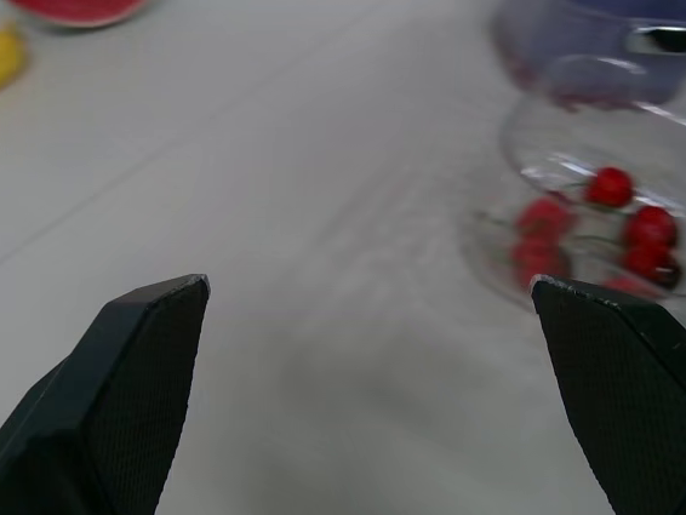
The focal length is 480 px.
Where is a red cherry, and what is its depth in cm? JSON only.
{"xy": [610, 188], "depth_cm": 30.7}
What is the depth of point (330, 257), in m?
0.26
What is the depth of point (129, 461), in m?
0.07
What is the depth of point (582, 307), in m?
0.08
